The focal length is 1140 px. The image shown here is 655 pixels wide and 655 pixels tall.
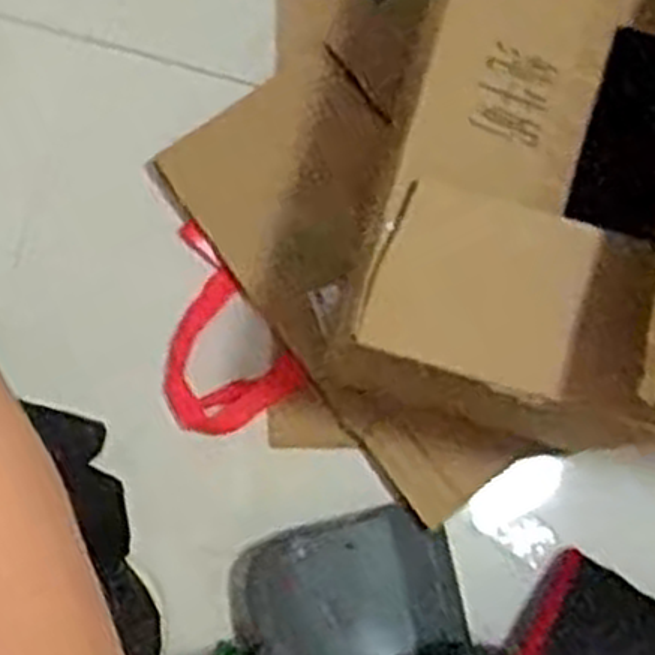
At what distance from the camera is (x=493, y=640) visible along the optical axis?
1182 mm

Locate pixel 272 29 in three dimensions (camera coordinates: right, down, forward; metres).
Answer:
(-0.063, -0.340, 1.286)

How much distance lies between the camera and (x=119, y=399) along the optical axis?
47.77 inches

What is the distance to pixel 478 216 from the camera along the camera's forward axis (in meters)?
0.948

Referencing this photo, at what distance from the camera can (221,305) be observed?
48.76 inches

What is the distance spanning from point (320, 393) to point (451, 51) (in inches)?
16.40

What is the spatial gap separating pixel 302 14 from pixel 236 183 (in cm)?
21.3

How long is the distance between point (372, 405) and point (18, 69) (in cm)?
54.7

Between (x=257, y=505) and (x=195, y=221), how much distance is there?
12.55 inches

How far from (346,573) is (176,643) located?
193 mm

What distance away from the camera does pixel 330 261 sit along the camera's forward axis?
1.239 meters

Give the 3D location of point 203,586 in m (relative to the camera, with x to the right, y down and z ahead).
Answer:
(-0.131, 0.273, 1.199)

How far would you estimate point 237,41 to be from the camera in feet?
4.211

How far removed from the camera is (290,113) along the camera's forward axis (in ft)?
4.170

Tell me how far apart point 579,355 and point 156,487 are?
1.624ft

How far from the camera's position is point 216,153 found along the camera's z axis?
1.264m

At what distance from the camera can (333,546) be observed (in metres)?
1.220

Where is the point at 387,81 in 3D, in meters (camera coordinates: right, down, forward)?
(0.067, -0.276, 1.277)
